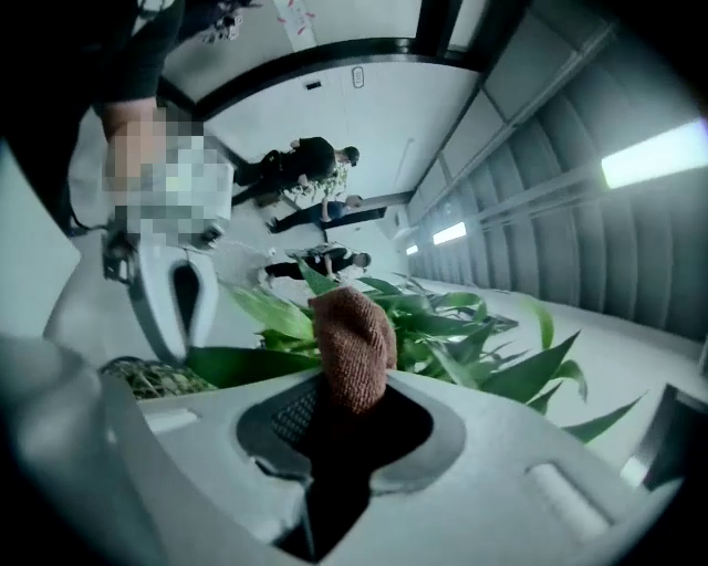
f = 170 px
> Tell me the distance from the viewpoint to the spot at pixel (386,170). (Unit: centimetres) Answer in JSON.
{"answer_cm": 305}
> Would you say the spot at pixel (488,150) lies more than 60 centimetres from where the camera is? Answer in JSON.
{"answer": true}
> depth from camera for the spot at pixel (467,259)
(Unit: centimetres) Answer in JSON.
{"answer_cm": 274}
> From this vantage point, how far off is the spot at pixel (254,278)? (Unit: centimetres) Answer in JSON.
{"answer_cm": 219}
